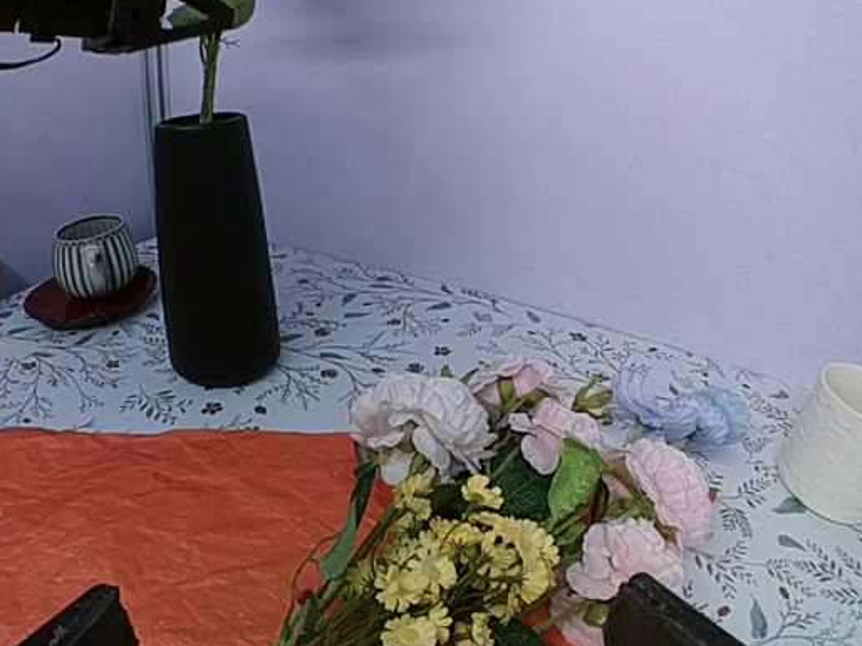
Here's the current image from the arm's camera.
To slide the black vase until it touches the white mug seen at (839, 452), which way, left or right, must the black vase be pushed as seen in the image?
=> right
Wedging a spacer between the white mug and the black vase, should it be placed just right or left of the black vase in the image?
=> right
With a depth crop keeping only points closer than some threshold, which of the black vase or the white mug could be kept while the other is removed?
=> the white mug
